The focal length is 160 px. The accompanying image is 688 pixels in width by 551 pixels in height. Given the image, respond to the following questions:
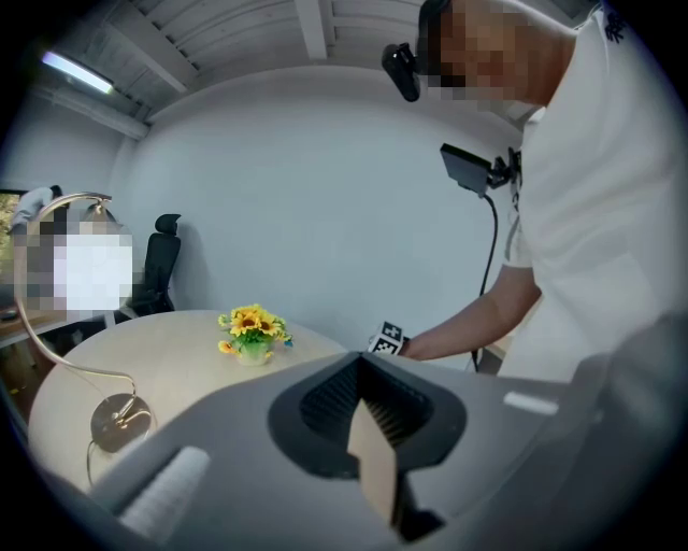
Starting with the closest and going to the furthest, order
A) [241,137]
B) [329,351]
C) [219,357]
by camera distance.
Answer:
1. [219,357]
2. [329,351]
3. [241,137]

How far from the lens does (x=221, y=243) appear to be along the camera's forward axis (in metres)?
0.948

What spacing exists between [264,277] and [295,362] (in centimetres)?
65.6

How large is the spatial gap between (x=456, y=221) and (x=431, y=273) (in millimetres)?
403

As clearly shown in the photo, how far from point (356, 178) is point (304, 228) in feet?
1.462

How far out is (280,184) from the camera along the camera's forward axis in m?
0.914

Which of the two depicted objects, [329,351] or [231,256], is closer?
[329,351]

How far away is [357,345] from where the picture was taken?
1028 mm

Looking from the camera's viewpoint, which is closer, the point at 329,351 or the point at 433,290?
the point at 329,351

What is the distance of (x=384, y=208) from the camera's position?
0.934 metres

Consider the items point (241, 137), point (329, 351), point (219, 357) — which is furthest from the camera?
point (241, 137)

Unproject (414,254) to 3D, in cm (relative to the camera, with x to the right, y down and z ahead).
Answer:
(42.8, -11.7, 96.4)

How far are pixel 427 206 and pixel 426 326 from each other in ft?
2.632

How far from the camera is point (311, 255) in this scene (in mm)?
961

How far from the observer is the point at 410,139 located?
2.885 ft

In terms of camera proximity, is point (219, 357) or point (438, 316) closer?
point (219, 357)

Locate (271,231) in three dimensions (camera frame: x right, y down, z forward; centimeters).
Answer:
(-46.3, -25.8, 94.4)

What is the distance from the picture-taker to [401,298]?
3.261ft

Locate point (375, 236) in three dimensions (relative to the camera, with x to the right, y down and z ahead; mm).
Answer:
(180, -223, 951)

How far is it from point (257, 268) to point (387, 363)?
3.479 feet

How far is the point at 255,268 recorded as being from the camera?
3.170 ft

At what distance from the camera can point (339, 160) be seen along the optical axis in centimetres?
90.0

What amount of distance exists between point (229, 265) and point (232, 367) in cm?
81.5
